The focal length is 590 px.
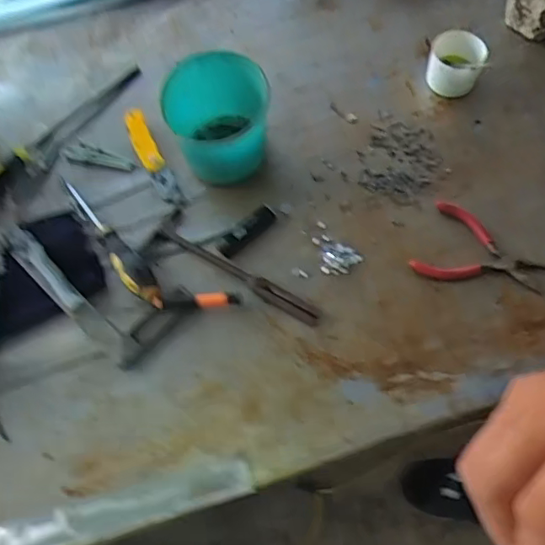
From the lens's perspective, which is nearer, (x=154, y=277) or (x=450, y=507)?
(x=154, y=277)

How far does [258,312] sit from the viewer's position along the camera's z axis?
654 millimetres

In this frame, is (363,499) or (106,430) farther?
(363,499)

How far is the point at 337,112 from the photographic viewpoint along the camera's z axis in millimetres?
780

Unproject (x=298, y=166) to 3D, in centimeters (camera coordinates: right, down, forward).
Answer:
(3.3, -13.4, 73.9)

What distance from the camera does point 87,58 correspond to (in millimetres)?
827

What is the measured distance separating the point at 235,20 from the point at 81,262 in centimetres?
41.8

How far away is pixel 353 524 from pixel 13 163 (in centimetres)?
99.4

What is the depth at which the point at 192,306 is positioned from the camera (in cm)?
65.6

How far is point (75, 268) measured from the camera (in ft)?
2.226

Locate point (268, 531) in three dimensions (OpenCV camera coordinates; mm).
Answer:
(-9, 547, 1238)

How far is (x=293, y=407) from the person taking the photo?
0.618 meters

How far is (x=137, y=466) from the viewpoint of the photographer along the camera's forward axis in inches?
23.32

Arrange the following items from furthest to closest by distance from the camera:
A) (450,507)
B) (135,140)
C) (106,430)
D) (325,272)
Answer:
(450,507), (135,140), (325,272), (106,430)

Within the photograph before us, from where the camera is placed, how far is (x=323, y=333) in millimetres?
646

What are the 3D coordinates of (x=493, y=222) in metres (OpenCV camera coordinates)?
(0.261, -0.059, 0.692)

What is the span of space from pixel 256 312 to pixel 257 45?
1.326 feet

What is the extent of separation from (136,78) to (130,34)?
7.6 cm

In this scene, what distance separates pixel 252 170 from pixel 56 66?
1.123 feet

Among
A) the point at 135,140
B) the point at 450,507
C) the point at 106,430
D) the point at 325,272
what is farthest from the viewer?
the point at 450,507

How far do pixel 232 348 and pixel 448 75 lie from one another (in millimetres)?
441

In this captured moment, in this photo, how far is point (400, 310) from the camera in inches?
25.60

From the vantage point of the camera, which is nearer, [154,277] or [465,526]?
[154,277]
